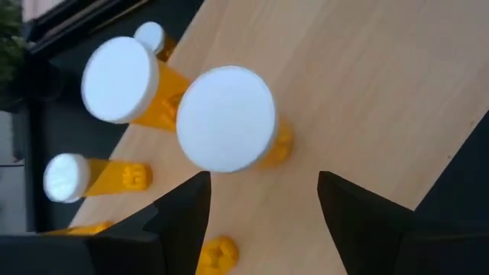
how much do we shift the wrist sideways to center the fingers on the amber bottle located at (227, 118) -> left: 18mm
